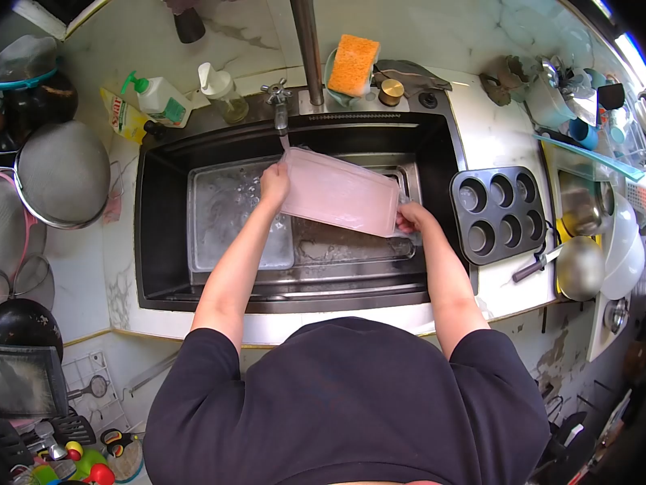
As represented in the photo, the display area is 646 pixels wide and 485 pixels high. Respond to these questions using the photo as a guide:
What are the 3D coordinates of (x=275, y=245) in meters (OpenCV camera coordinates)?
(-0.123, 0.008, 0.642)

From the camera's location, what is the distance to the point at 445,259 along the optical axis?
16.13 inches

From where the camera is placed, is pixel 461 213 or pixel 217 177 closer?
pixel 461 213

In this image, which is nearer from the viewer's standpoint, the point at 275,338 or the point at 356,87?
the point at 356,87

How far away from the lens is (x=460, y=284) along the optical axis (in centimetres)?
36.5

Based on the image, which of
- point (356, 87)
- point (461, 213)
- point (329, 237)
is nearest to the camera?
point (356, 87)

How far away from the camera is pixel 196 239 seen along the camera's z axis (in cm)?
66.7

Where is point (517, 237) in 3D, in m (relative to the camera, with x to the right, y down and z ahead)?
(0.428, -0.013, 0.420)

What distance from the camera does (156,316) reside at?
45.9cm

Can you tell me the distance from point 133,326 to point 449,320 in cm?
68.9

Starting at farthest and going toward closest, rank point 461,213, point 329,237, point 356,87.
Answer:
1. point 329,237
2. point 461,213
3. point 356,87

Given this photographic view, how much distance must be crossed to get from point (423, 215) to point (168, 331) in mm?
627

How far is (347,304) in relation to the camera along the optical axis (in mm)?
444

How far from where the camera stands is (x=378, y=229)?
59.3 centimetres

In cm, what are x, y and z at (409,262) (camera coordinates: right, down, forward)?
(23.3, 5.3, 63.9)

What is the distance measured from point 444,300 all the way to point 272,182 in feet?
1.231

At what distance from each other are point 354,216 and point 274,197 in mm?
207

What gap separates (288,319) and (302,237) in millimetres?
273

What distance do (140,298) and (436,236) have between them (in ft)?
2.207

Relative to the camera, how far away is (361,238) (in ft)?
2.156

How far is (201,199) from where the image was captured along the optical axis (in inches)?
26.49

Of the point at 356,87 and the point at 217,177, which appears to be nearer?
the point at 356,87

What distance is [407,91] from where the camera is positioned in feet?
1.472
